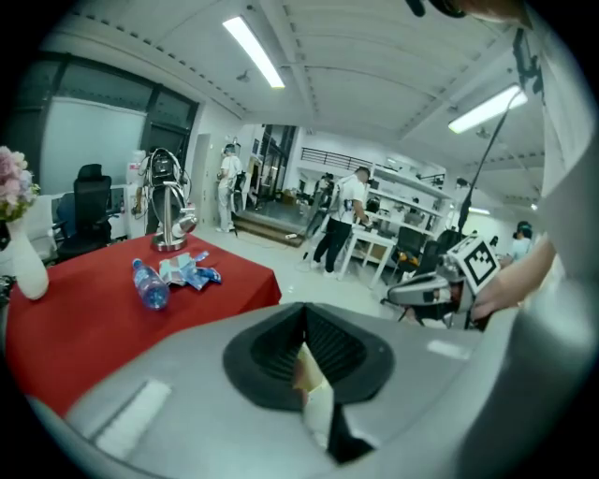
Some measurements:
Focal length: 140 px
Operator: i need the depth for point 292,235
(Unit: m)
Robot: 3.02 metres
Operator: i need the depth for point 180,162
(Unit: m)
Robot: 2.13 metres
Operator: i need the depth for point 274,236
(Unit: m)
Robot: 2.87 metres
Operator: i need the depth for point 226,228
(Unit: m)
Robot: 2.61 metres
Operator: i need the depth for point 184,215
(Unit: m)
Robot: 0.38 metres
